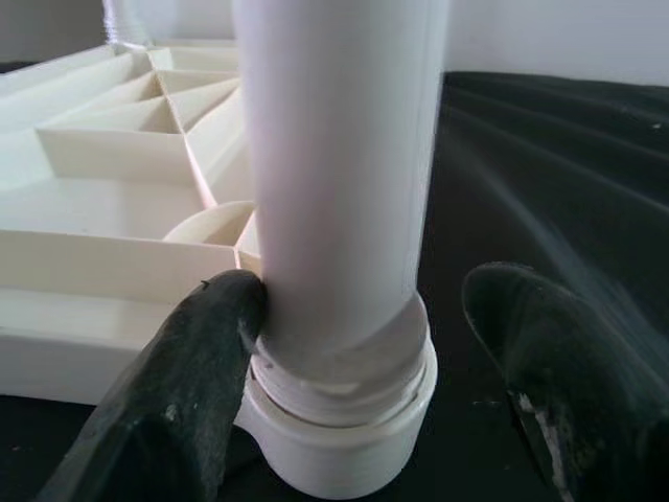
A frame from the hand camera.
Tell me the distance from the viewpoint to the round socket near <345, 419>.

94 mm

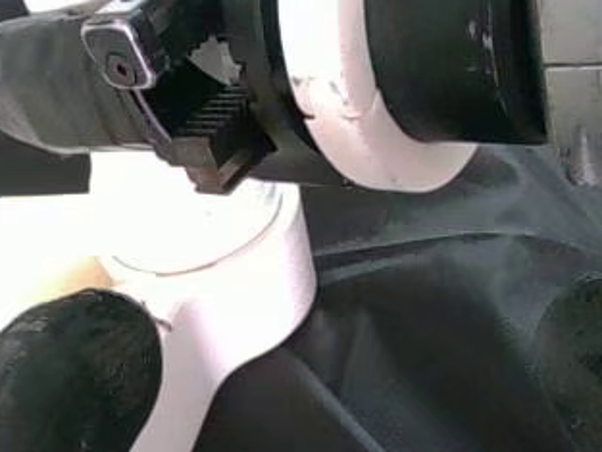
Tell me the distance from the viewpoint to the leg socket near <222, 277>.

221 mm

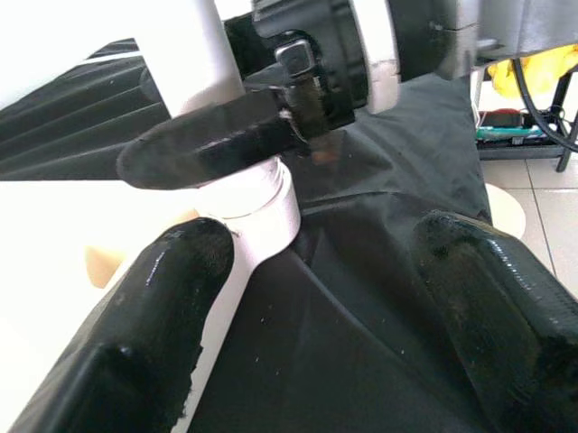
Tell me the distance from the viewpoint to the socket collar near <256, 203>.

193 mm

